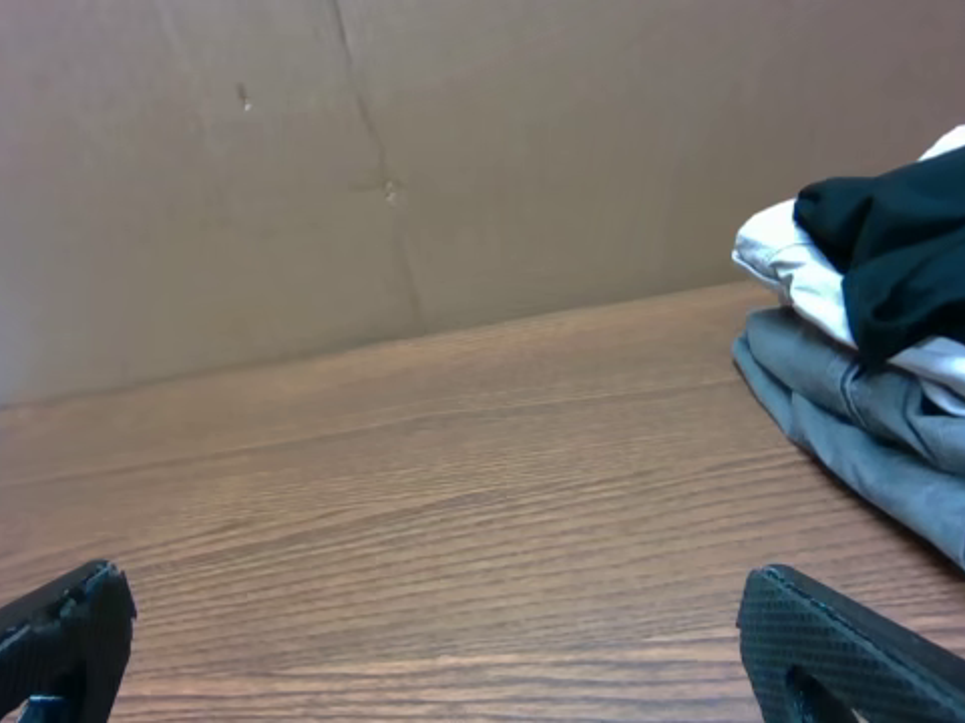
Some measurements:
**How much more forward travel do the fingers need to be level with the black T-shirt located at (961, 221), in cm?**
24.8 centimetres.

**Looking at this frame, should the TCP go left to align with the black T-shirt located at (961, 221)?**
No.

